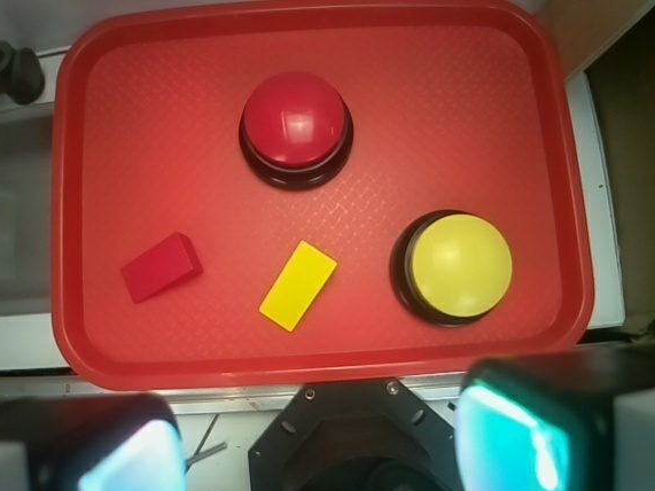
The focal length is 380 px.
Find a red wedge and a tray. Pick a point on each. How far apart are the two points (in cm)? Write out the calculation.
Red wedge: at (161, 266), depth ≈ 27.1 cm
Tray: at (101, 137), depth ≈ 29.0 cm
Offset in the image plane ≈ 12.0 cm
Depth offset = 29.0 − 27.1 = 1.9 cm
Distance = √(offset in the image plane² + depth offset²) = √(12.0² + 1.9²) = 12.1 cm
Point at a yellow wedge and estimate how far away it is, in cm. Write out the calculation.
Position in the image: (298, 283)
Edge pixels: (273, 322), (320, 251)
Apparent size = √((320 − 273)² + (322 − 251)²) = 85 px
Real size ≈ 6.4 cm
Distance from the camera = focal length × real size / apparent size = 380 × 6.4 / 85 = 28.6 cm
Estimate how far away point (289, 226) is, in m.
0.288
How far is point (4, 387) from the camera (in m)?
0.284
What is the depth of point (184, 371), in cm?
27.1
